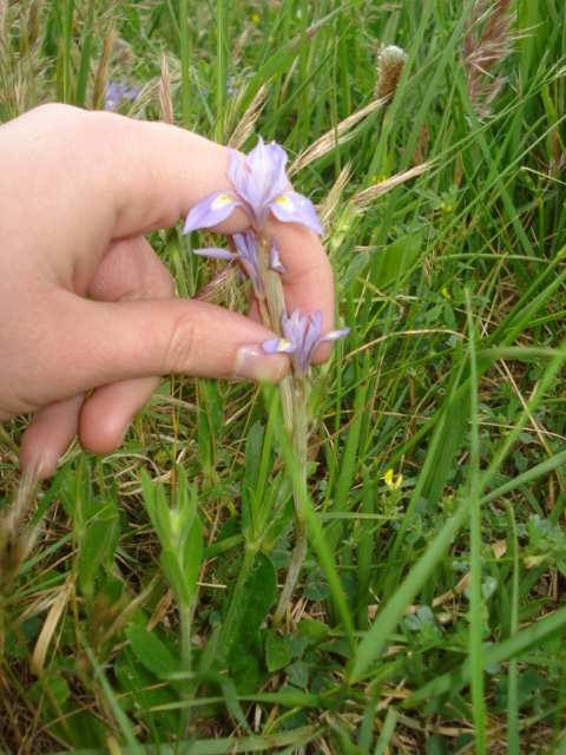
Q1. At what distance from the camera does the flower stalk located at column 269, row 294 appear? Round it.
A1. 31 centimetres.

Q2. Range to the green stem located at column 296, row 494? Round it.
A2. 30 centimetres.

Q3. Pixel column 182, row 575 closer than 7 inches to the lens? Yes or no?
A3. No.

